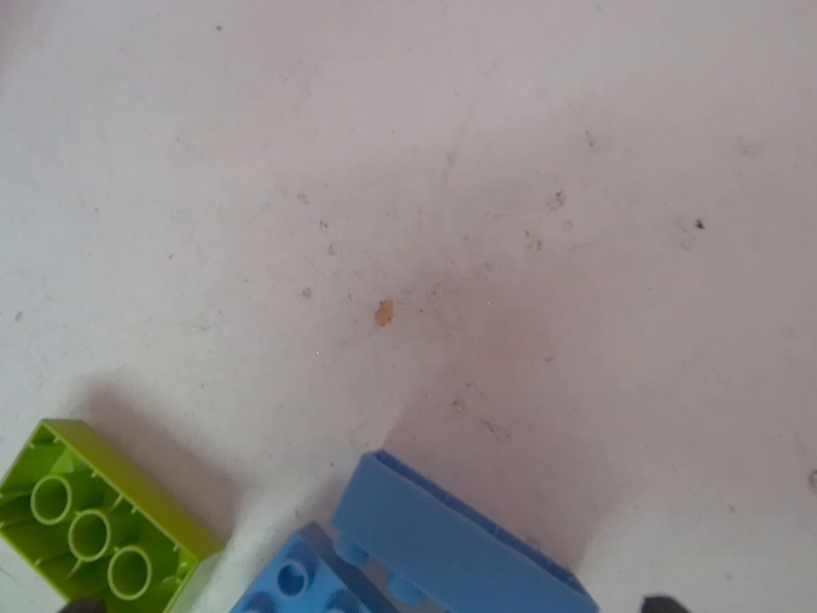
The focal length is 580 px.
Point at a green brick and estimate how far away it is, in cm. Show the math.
Location: (96, 525)
Endpoints: (17, 459), (184, 610)
Apparent size = sqrt((184 - 17)^2 + (610 - 459)^2) = 225 px
Real size: about 6.6 cm
Distance from the camera = focal length * real size / apparent size = 580 * 6.6 / 225 = 17.0 cm
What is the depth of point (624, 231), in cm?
17.7
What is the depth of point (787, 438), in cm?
15.9
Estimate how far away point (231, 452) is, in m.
0.185
